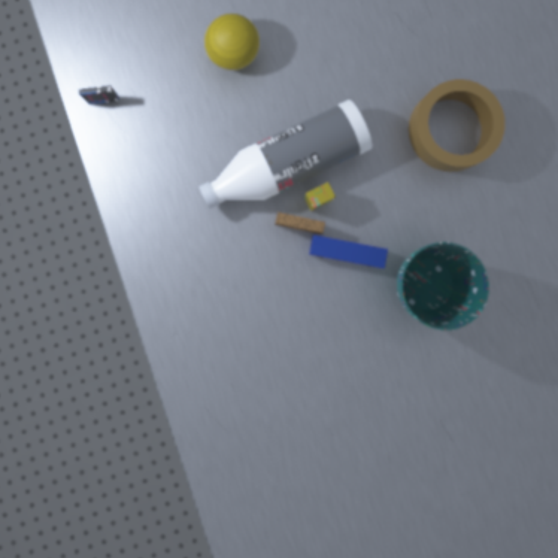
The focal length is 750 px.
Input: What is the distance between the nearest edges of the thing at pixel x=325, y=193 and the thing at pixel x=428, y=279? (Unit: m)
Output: 0.106 meters
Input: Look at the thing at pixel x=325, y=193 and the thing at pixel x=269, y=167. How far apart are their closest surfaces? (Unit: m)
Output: 0.015 meters
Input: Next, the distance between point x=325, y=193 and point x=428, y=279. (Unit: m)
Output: 0.170 meters
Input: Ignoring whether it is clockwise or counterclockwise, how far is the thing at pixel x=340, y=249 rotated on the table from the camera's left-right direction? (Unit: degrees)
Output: 11 deg
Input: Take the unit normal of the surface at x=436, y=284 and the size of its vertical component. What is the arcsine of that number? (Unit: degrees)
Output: 90 deg
